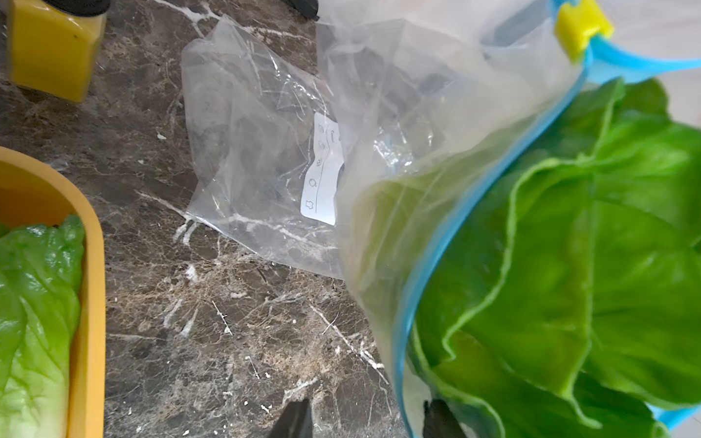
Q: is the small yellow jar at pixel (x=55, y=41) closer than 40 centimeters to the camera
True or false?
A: True.
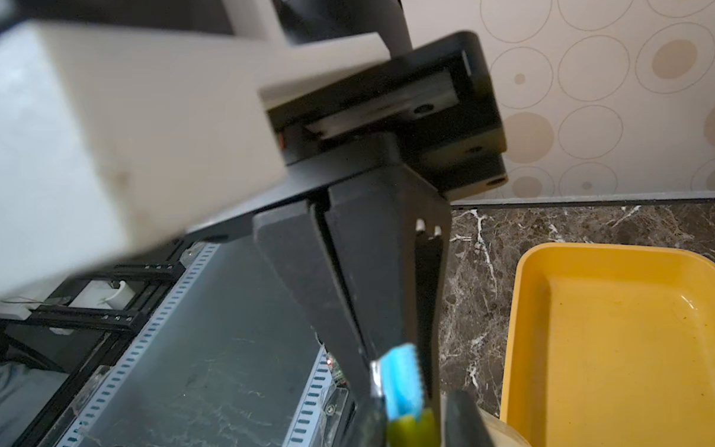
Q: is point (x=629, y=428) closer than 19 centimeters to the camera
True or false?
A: False.
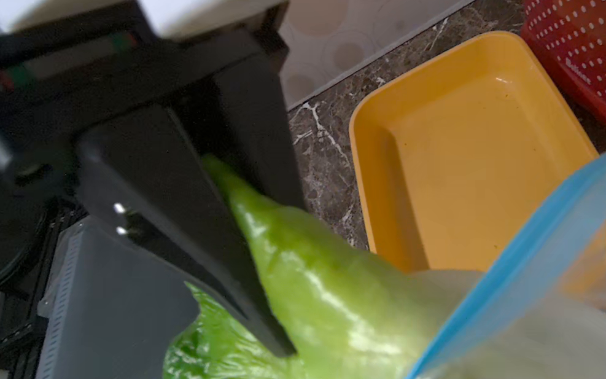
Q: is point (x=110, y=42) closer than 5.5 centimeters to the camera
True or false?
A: False.
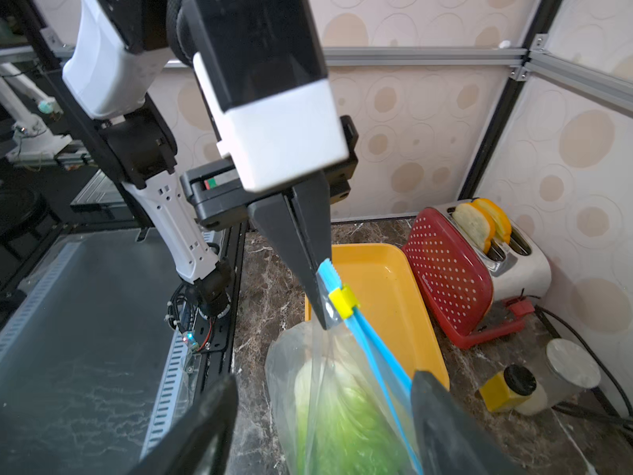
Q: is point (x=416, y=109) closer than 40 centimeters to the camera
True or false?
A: False.
